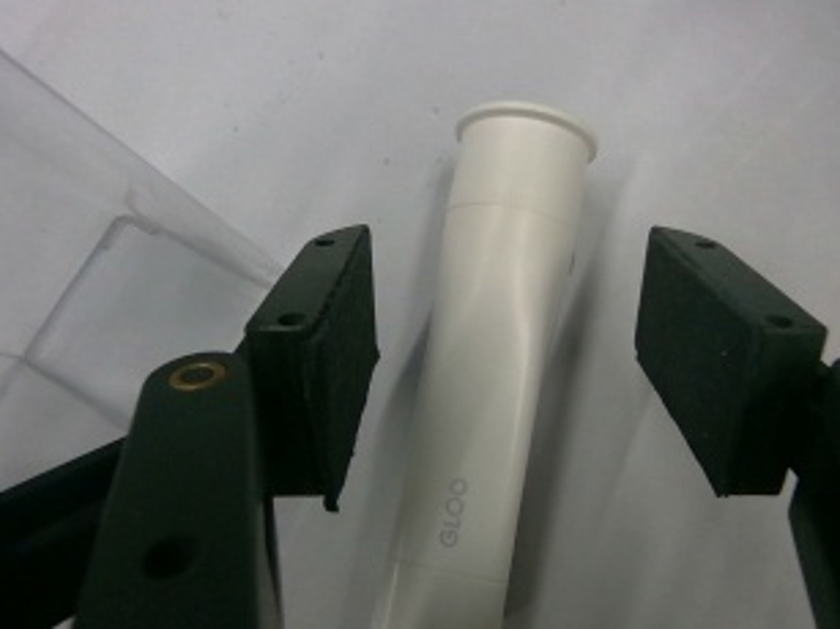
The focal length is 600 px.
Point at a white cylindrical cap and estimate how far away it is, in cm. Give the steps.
Pixel: (529, 146)
Edge pixels: (460, 152), (584, 169)
Size in pixels = √((584 - 460)² + (169 - 152)²) = 125 px
Real size ≈ 2.2 cm
Depth = focal length · real size / size in pixels = 600 · 2.2 / 125 = 10.6 cm
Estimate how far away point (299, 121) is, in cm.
13.6
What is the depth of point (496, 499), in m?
0.093
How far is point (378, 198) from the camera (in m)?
0.129
